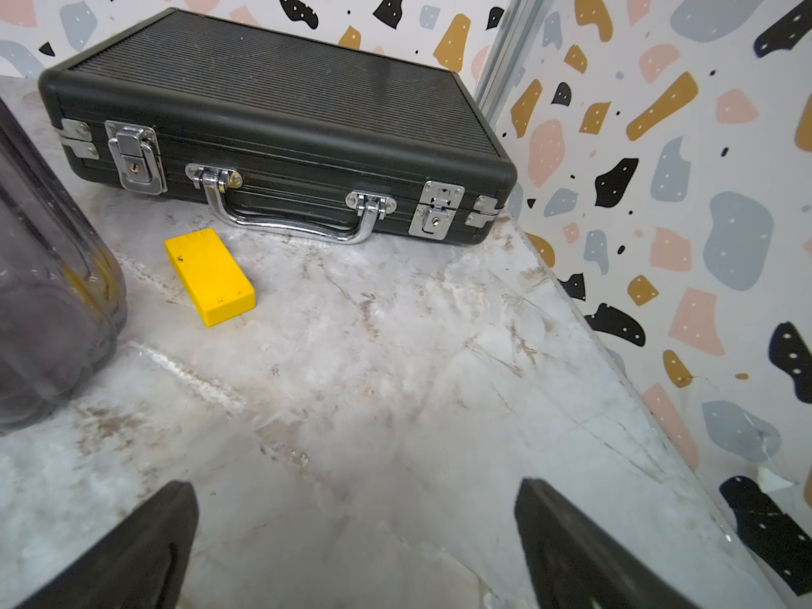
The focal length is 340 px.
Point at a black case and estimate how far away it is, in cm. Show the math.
Location: (279, 121)
Endpoints: (38, 79), (513, 187)
Size in the image = √((513 - 38)² + (187 - 79)²) = 487 px
Real size ≈ 29.0 cm
Depth = focal length · real size / size in the image = 340 · 29.0 / 487 = 20.2 cm
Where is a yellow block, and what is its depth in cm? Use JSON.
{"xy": [209, 277], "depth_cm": 19.4}
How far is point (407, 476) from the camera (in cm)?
16.3
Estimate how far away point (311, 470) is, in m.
0.16
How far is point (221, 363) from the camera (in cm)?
17.8
